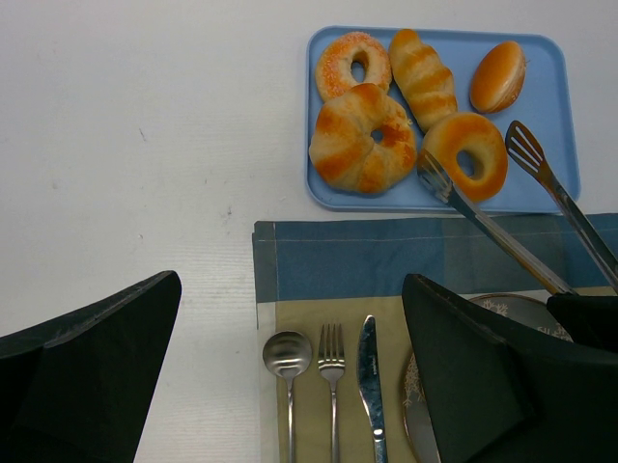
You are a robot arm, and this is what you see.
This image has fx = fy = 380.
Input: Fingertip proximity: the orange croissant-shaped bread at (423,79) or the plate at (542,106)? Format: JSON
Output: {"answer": "orange croissant-shaped bread"}
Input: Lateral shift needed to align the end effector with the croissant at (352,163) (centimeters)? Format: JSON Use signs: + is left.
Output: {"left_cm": -5.1}
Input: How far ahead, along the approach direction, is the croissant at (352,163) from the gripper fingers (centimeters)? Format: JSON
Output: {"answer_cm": 20.7}
